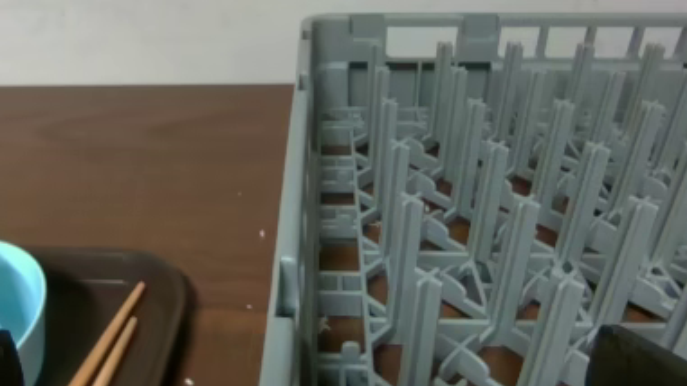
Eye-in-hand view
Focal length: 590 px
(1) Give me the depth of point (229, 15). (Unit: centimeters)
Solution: 56.3 cm.
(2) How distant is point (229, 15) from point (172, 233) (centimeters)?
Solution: 26.4 cm.
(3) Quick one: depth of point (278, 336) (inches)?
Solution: 7.5 in.
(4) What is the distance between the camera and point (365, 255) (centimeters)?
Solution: 36.1 cm.
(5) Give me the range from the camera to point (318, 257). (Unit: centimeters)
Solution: 35.6 cm.
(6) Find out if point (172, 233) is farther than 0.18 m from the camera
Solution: Yes.
